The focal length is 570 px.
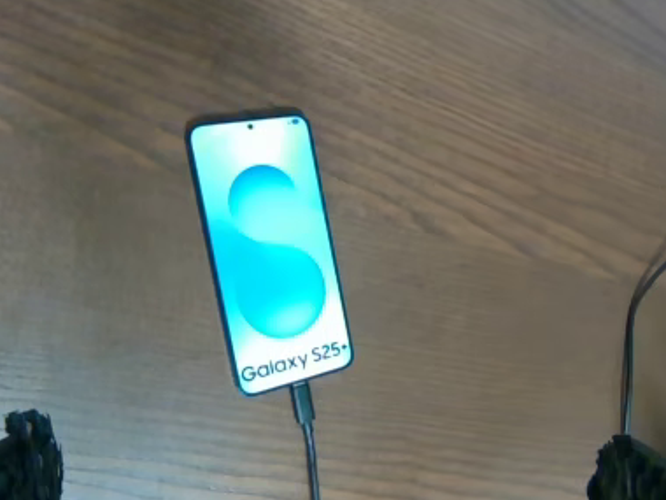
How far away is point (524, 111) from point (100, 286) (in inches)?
12.80

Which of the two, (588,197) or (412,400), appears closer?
(412,400)

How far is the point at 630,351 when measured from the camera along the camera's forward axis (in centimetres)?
46.8

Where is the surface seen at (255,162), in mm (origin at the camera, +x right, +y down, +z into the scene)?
(-45, -50, 330)

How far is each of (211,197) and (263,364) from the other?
99mm

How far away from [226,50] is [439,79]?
0.151 meters

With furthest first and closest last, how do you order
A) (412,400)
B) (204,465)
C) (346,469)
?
(412,400) → (346,469) → (204,465)

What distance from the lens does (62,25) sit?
11.72 inches

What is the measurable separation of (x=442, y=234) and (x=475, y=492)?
183 millimetres

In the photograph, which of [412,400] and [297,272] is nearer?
[297,272]

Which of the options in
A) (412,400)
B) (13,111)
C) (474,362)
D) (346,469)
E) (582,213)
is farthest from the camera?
(582,213)

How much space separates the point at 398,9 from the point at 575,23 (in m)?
0.170

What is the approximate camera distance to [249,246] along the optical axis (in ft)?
1.069

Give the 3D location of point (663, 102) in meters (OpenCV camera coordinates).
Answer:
(0.292, -0.130, 0.507)

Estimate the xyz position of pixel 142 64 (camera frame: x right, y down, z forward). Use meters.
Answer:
(-0.104, -0.102, 0.314)

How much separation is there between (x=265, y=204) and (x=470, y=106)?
0.581 feet

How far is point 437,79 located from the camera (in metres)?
0.401

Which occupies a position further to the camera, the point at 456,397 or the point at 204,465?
the point at 456,397

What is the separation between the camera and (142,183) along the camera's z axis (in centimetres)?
31.1

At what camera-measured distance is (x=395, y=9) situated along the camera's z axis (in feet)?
1.276

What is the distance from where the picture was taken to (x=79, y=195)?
296 millimetres

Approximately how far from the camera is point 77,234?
0.294m

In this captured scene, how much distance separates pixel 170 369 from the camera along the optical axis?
1.020 ft
